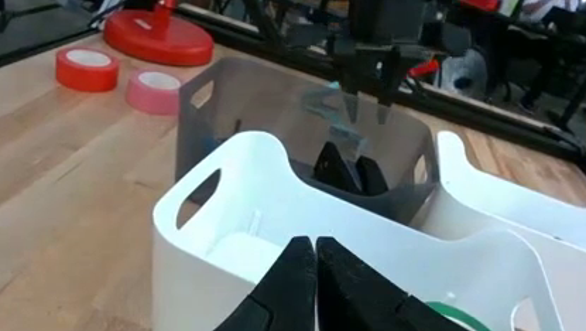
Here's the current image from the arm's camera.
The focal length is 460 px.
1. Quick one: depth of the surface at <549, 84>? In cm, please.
~378.8 centimeters
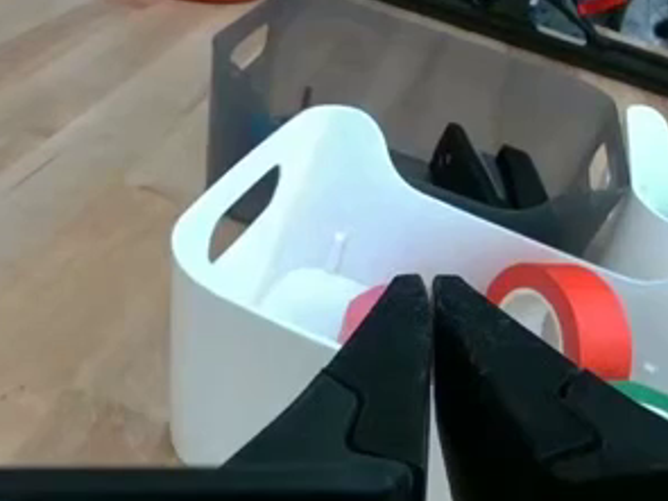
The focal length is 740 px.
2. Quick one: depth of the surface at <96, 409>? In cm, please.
~25.6 centimeters
